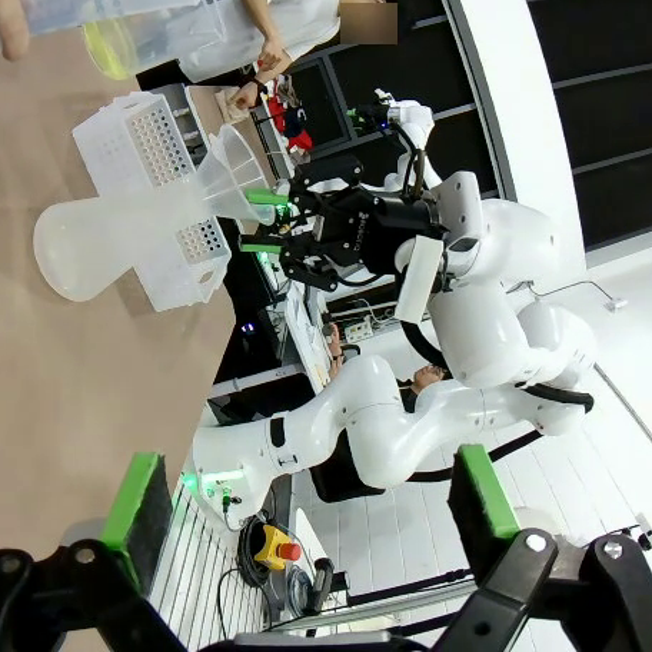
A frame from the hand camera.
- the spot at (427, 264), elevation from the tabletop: 33.9 centimetres
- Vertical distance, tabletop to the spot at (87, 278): 3.4 centimetres
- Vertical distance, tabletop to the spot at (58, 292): 0.0 centimetres
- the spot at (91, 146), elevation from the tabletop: 1.8 centimetres
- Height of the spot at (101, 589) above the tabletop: 23.9 centimetres
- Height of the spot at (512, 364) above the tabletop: 40.9 centimetres
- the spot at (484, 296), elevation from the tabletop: 40.0 centimetres
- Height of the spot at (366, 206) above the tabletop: 30.7 centimetres
